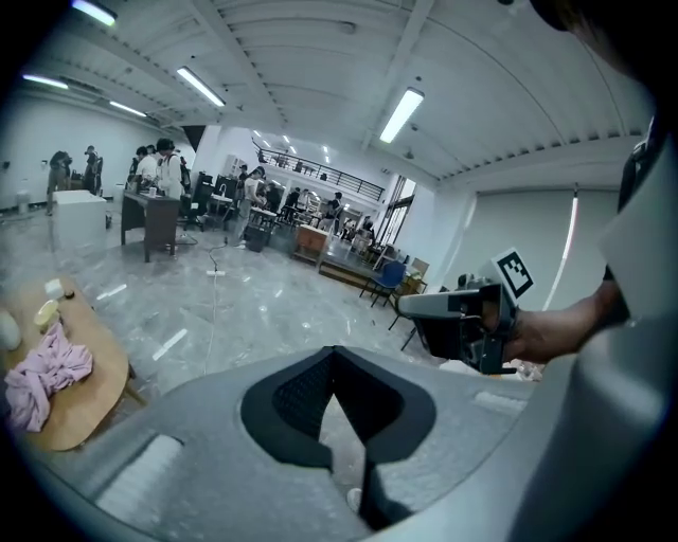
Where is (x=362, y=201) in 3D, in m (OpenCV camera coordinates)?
(0.786, -1.984, 4.466)

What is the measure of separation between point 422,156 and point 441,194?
980 mm

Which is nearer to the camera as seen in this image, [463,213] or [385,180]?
[463,213]

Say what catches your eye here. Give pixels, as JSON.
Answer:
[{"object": "pink clothes", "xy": [43, 369]}]

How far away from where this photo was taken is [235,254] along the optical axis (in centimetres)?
245.6

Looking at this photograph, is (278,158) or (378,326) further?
(278,158)

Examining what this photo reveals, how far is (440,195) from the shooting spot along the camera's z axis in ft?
9.834

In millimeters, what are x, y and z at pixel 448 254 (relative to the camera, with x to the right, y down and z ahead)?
(1962, -250, 2452)

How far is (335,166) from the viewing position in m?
4.159

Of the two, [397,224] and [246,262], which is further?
[397,224]

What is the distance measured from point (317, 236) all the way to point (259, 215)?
1369 mm

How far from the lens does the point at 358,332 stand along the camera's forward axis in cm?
175.8

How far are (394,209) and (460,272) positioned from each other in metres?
2.979

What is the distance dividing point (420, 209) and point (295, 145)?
385.2 centimetres

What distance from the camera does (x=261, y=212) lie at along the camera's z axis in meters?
3.054

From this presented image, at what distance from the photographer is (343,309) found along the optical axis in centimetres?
213.3

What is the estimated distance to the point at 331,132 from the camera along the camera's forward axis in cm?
277.6

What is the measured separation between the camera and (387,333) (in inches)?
75.67
